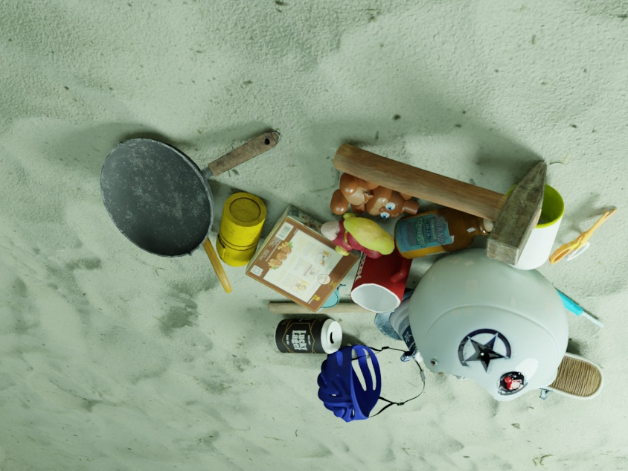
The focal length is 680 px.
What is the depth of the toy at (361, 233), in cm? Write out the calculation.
Edges: (320, 231), (392, 238)
Actual span across the line of sight ≈ 11.4 cm
Span in pixels = √((392 - 320)² + (238 - 231)²) = 72 px
Depth = focal length · actual span / span in pixels = 680 · 11.4 / 72 = 107.7 cm
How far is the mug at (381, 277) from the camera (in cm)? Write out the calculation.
Edges: (396, 248), (377, 313)
Actual span across the line of sight ≈ 11.3 cm
Span in pixels = √((396 - 377)² + (313 - 248)²) = 68 px
Depth = focal length · actual span / span in pixels = 680 · 11.3 / 68 = 113.0 cm
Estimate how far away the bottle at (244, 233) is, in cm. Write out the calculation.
Edges: (249, 192), (229, 265)
Actual span across the line of sight ≈ 13.0 cm
Span in pixels = √((249 - 229)² + (265 - 192)²) = 76 px
Depth = focal length · actual span / span in pixels = 680 · 13.0 / 76 = 116.3 cm
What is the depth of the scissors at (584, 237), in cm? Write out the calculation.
Edges: (549, 261), (616, 208)
Actual span across the line of sight ≈ 12.6 cm
Span in pixels = √((616 - 549)² + (261 - 208)²) = 85 px
Depth = focal length · actual span / span in pixels = 680 · 12.6 / 85 = 100.8 cm
